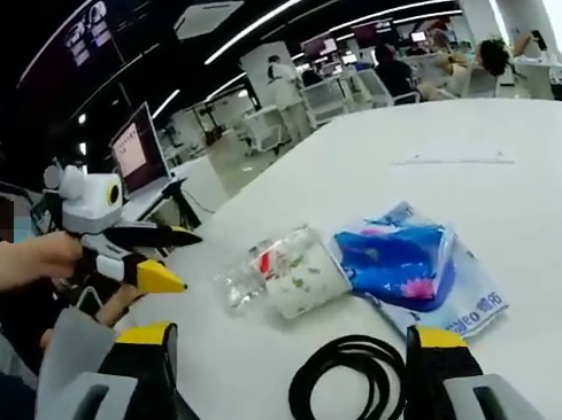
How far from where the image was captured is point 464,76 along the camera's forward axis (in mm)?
1271

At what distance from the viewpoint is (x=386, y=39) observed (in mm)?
2400

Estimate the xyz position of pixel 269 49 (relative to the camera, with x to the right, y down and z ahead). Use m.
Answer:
(-0.280, -3.605, 4.579)

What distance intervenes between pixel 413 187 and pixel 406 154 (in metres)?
0.159

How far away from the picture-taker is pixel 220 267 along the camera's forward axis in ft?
1.444

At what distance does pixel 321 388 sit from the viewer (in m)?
0.181

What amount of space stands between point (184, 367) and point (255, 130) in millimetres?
3637

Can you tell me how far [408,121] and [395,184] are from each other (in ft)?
1.420

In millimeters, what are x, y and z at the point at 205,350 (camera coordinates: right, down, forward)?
(-105, 190, 278)

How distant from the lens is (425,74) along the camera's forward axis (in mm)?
2238

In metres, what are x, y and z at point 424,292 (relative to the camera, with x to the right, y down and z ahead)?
(0.139, 0.078, 0.195)

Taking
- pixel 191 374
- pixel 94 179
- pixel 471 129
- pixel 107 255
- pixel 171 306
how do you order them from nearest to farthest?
1. pixel 107 255
2. pixel 94 179
3. pixel 191 374
4. pixel 171 306
5. pixel 471 129

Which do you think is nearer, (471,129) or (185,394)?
(185,394)

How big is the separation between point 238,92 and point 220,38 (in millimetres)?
1345

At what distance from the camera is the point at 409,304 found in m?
0.205

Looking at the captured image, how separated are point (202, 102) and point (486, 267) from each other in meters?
5.521

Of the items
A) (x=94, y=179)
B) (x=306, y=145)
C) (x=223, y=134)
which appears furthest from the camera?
(x=223, y=134)

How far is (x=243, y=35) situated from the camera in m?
3.882

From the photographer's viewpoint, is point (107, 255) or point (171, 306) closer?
point (107, 255)

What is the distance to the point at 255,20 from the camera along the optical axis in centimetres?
353.3

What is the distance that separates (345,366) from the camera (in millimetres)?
191

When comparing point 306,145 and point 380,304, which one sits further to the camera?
point 306,145

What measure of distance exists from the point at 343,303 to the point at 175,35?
2.447ft
